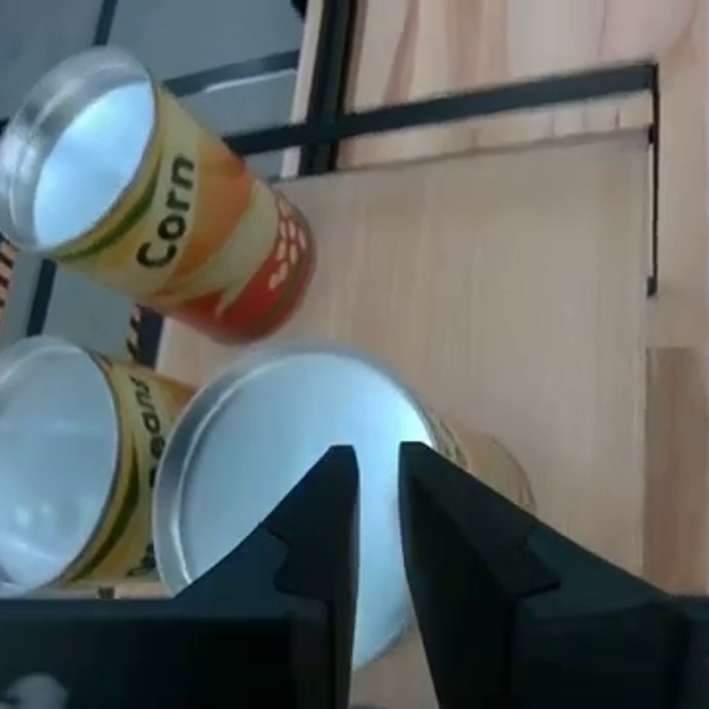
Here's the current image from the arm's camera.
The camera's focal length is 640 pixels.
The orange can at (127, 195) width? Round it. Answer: My estimate is 2 inches.
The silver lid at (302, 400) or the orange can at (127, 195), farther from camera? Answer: the orange can
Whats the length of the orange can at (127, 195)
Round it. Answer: 4 inches.
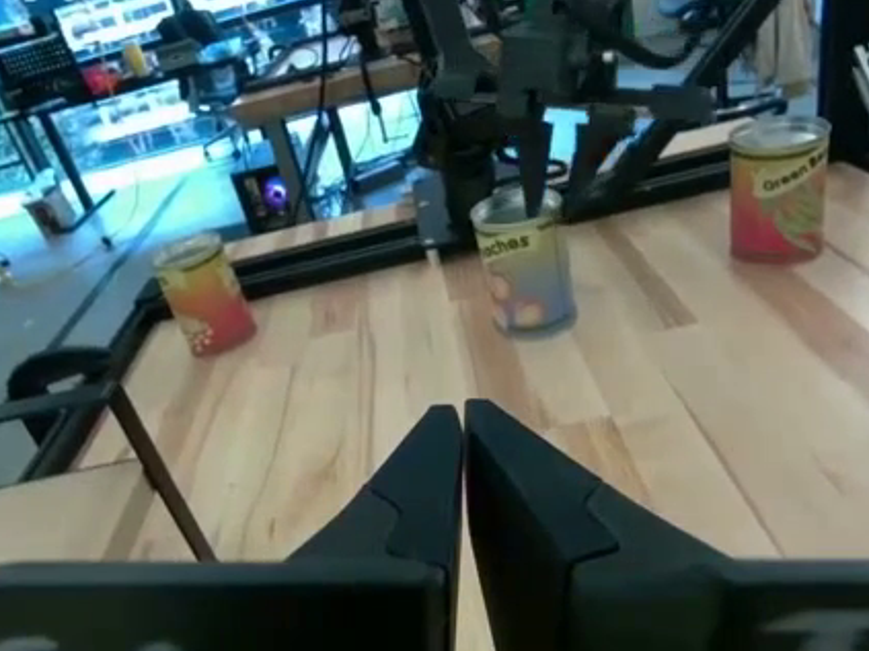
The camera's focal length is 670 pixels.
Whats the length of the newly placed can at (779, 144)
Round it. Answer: 4 inches.
